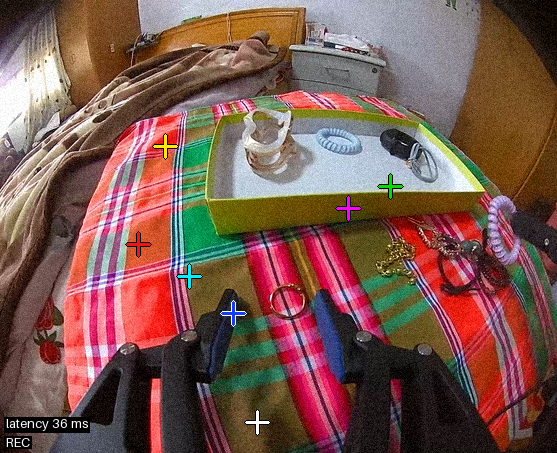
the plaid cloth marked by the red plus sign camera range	14.5 cm
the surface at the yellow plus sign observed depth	22.7 cm
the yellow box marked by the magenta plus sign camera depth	14.0 cm
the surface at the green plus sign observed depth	18.2 cm
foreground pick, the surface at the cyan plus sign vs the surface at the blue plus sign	the surface at the blue plus sign
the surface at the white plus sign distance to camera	8.2 cm
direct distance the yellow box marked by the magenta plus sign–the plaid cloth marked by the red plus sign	16.0 cm
